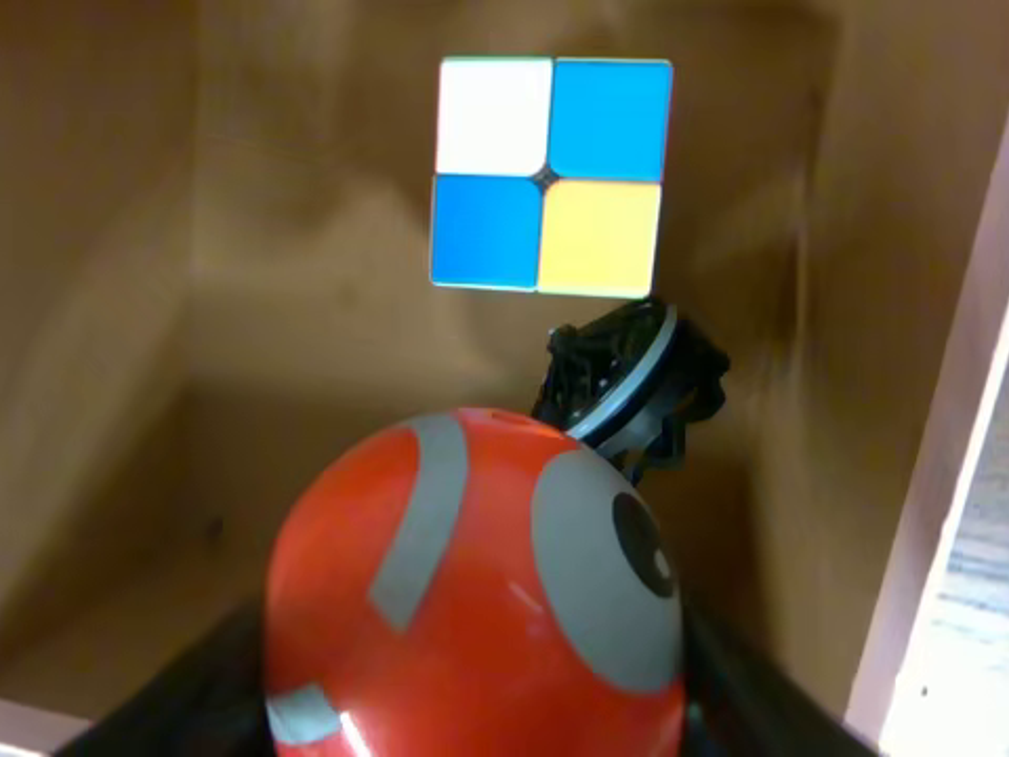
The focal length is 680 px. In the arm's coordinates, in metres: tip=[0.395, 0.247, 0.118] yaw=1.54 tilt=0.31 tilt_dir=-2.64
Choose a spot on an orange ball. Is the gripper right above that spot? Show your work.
Orange ball: at (474, 617)
Spot straight below the gripper: (516, 423)
Gap right in the image ≈ 0.006 m (measured in the arm's xy plane; from this camera angle, the point appears left of the landing spot)
Gap up in the image ≈ 0.017 m (measured in the arm's xy plane; from this camera angle, the point appears below the landing spot)
Image right, in the arm's axes = (cos(yaw), sin(yaw)) = (cos(1.54), sin(1.54)) = (0.031, 1.000)
Image up, in the arm's axes = (-sin(yaw), cos(yaw)) = (-1.000, 0.031)
Move = gap right × image right + gap up × image up = 0.006 × (0.031, 1.000) + 0.017 × (-1.000, 0.031) = (-0.017, 0.007) m
New position = tip + move = (0.395, 0.247) + (-0.017, 0.007) = (0.378, 0.254) m
Length of the move = √((-0.017)² + 0.007²) = 0.018 m
Lined up (within 0.02 m)? 0.018 < 0.02, so yes
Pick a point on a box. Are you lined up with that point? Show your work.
Box: at (175, 318)
Spot straight below the gripper: (516, 423)
Gap right in the image ≈ -0.110 m
Gap up in the image ≈ 0.032 m
Image right, in the arm's axes = (cos(yaw), sin(yaw)) = (cos(1.54), sin(1.54)) = (0.031, 1.000)
Image up, in the arm's axes = (-sin(yaw), cos(yaw)) = (-1.000, 0.031)
Move = gap right × image right + gap up × image up = -0.110 × (0.031, 1.000) + 0.032 × (-1.000, 0.031) = (-0.035, -0.109) m
New position = tip + move = (0.395, 0.247) + (-0.035, -0.109) = (0.360, 0.138) m
Length of the move = √((-0.035)² + (-0.109)²) = 0.114 m
Lined up (within 0.02 m)? 0.114 ≥ 0.02, so no
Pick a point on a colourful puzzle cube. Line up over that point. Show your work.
Colourful puzzle cube: at (553, 125)
Spot straight below the gripper: (516, 423)
Gap right in the image ≈ 0.011 m
Gap up in the image ≈ 0.080 m
Image right, in the arm's axes = (cos(yaw), sin(yaw)) = (cos(1.54), sin(1.54)) = (0.031, 1.000)
Image up, in the arm's axes = (-sin(yaw), cos(yaw)) = (-1.000, 0.031)
Move = gap right × image right + gap up × image up = 0.011 × (0.031, 1.000) + 0.080 × (-1.000, 0.031) = (-0.080, 0.013) m
New position = tip + move = (0.395, 0.247) + (-0.080, 0.013) = (0.315, 0.260) m
Length of the move = √((-0.080)² + 0.013²) = 0.081 m
Lined up before the move (within 0.02 m)? 0.081 ≥ 0.02, so no
